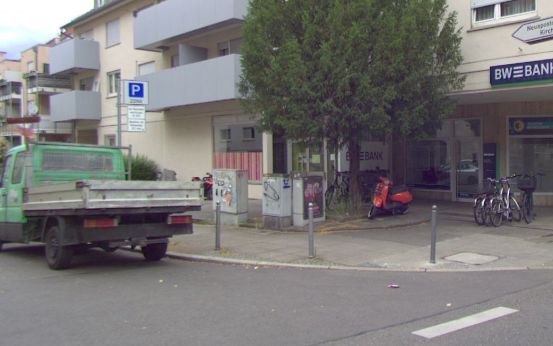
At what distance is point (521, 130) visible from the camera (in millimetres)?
16121

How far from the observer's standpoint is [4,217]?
11273 millimetres

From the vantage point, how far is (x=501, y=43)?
1312cm

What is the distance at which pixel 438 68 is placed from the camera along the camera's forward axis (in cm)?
1267

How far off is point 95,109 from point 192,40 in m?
11.0

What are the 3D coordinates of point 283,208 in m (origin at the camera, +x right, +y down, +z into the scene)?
(0.21, 0.80, 12.67)

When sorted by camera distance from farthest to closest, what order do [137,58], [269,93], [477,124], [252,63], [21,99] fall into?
[21,99]
[137,58]
[477,124]
[269,93]
[252,63]

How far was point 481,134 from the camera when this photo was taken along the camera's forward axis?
16868mm

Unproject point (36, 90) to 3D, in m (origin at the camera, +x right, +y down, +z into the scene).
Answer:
(-15.49, -5.30, 37.57)

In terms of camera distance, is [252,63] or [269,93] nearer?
[252,63]

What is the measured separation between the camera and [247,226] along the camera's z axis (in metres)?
13.6

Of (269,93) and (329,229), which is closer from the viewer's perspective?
(329,229)

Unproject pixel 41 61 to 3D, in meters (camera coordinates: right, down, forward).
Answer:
(-16.11, -7.54, 39.62)

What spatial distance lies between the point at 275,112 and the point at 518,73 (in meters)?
6.25

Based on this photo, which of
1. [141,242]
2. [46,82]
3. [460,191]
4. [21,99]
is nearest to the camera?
[141,242]

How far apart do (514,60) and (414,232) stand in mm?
5398

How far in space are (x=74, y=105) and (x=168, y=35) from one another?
11.3m

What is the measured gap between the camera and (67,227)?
9.04 m

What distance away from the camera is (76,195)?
8.50 meters

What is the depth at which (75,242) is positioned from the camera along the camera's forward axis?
907 cm

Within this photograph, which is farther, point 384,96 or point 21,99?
point 21,99

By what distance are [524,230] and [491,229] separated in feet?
2.28

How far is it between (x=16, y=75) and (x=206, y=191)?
40.3 m
